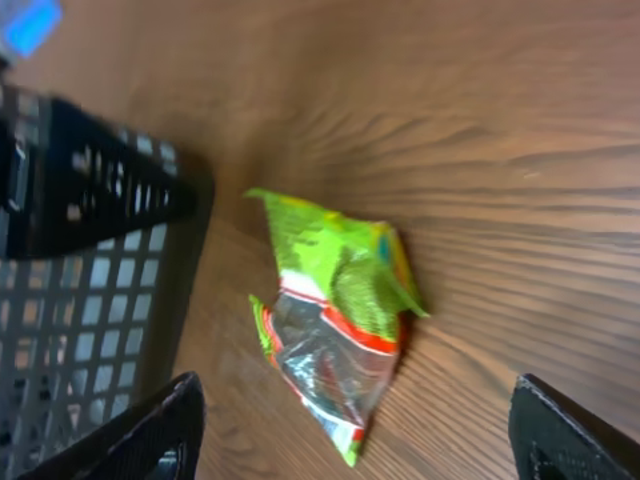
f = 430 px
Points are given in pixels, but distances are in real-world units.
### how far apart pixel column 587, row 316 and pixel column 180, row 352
0.417 m.

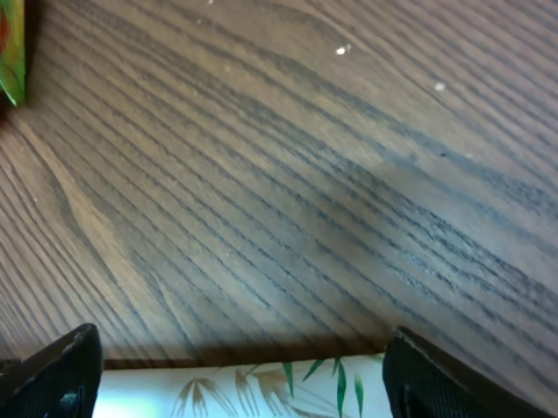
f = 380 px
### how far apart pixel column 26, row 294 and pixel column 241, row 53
0.141 m.

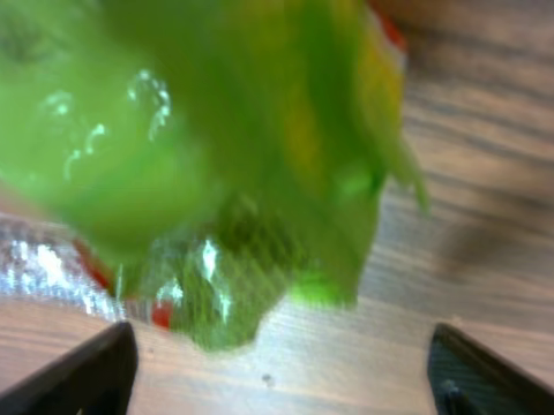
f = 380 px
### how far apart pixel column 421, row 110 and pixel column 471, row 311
0.068 m.

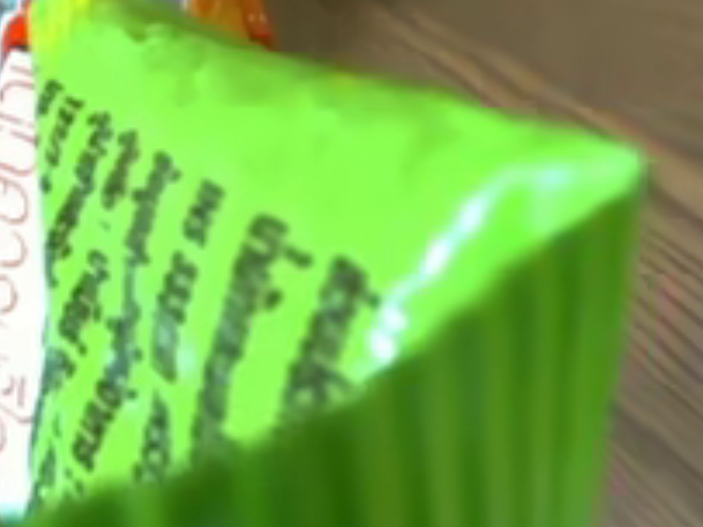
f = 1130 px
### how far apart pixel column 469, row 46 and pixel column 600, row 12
0.068 m.

